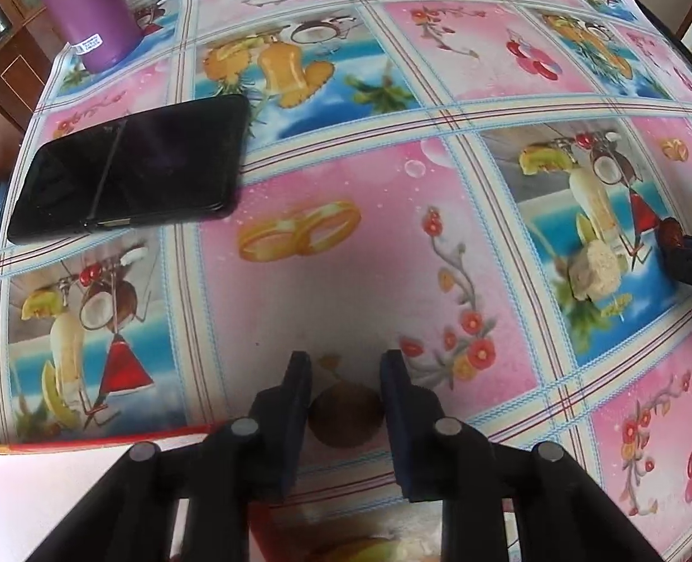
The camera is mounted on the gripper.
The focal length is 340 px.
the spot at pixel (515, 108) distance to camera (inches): 6.5
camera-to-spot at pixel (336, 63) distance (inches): 7.1
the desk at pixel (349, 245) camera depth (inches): 5.7
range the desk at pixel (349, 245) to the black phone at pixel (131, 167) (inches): 4.9
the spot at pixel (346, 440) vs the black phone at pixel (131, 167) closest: spot at pixel (346, 440)
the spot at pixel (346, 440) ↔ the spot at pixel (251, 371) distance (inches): 1.8
